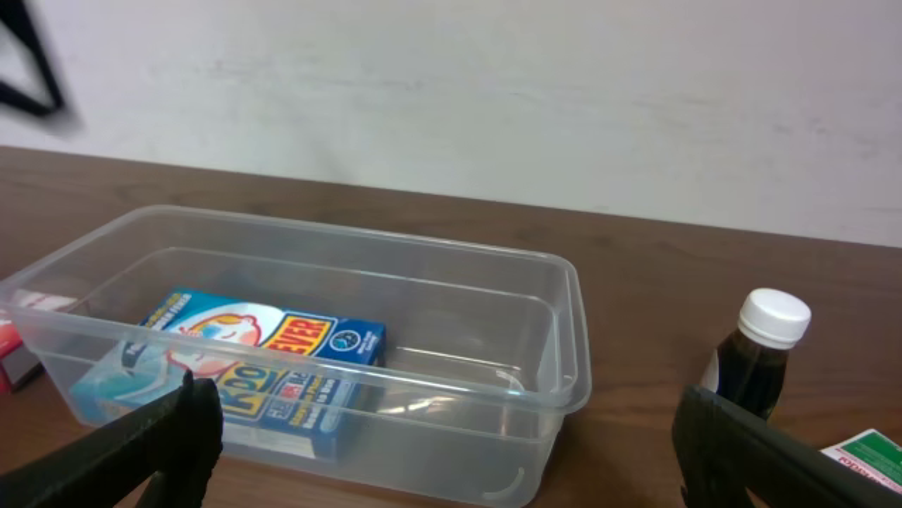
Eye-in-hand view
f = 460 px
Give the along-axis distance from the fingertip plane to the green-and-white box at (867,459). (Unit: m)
0.119

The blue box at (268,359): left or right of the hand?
left

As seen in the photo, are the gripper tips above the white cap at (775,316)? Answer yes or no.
No.

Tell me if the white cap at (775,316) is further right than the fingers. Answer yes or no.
Yes.

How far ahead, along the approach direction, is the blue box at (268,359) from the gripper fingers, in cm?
9.8

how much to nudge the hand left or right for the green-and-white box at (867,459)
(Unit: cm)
right 24.2

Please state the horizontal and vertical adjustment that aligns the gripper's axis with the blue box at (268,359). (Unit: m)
left 0.083, down 0.061

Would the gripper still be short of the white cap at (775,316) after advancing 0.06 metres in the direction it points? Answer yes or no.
Yes.

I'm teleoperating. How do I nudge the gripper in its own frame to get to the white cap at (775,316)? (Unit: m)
right 0.172, down 0.058, forward 0.132

